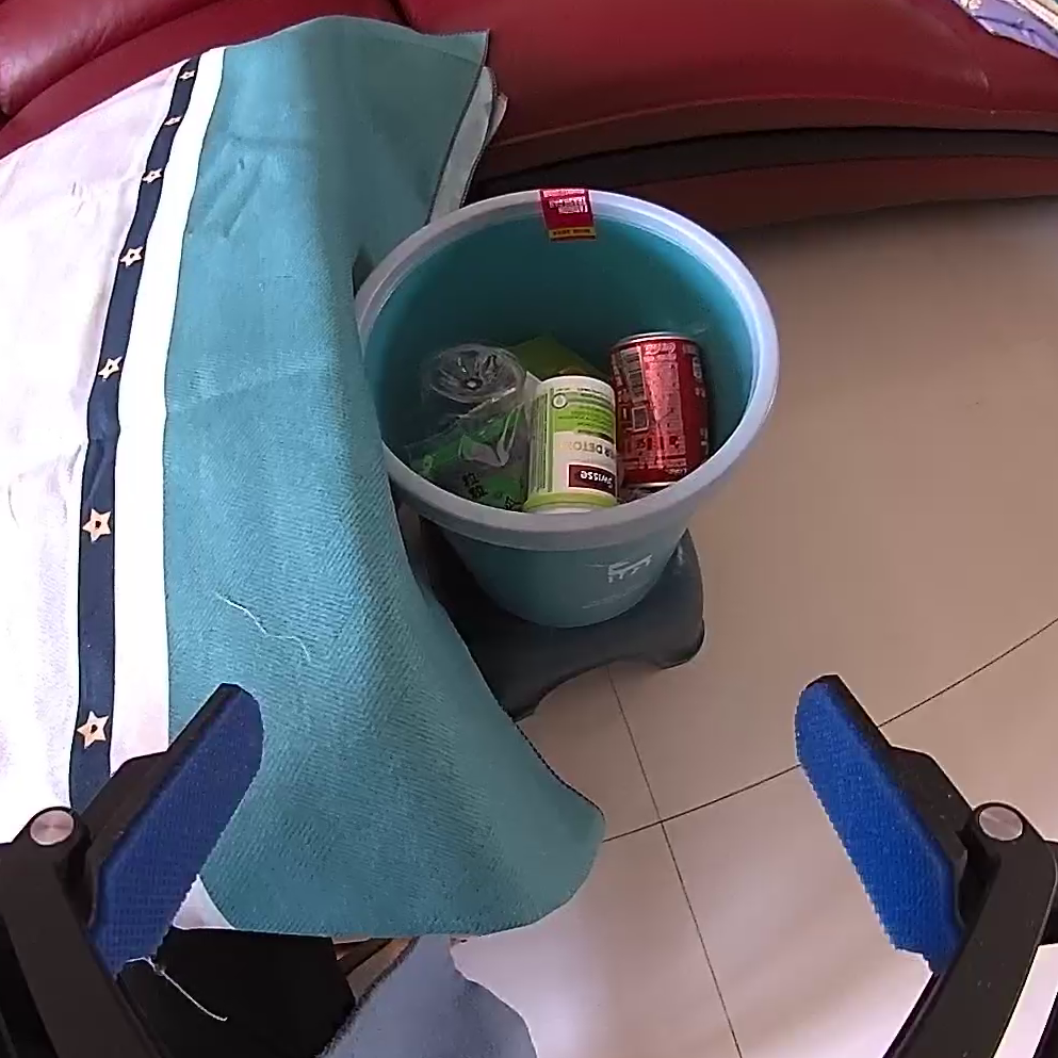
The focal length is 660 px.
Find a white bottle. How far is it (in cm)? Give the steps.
Position in the image: (574, 443)
Edges: (528, 443), (616, 440)
Apparent size = √((616 - 528)² + (443 - 440)²) = 88 px
Actual size ≈ 4.9 cm
Depth = focal length × actual size / apparent size = 660 × 4.9 / 88 = 36.8 cm
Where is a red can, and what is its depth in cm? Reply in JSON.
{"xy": [660, 401], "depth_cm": 38.4}
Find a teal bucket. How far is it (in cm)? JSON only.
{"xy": [739, 321], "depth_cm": 34.0}
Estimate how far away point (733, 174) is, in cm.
66.9
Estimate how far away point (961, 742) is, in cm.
59.2
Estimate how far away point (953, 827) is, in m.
0.064
